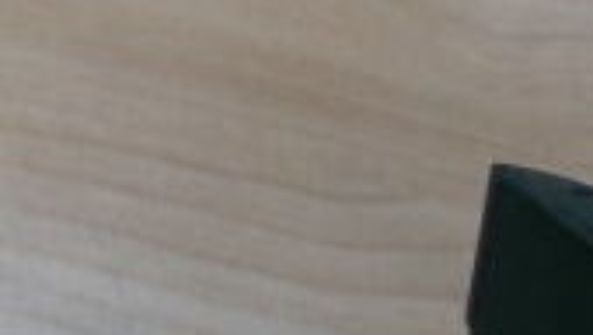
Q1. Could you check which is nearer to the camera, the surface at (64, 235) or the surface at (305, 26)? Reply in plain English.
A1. The nearer to the camera, of the surface at (64, 235) and the surface at (305, 26), is the surface at (64, 235).

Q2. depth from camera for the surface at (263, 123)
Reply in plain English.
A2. Seen from the camera, the surface at (263, 123) lies at a depth of 16.2 cm.

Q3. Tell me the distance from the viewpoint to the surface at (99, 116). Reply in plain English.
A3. In camera coordinates, the surface at (99, 116) has a depth of 15.8 cm.

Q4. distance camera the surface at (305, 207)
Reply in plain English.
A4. The camera sees the surface at (305, 207) at a depth of 15.3 cm.

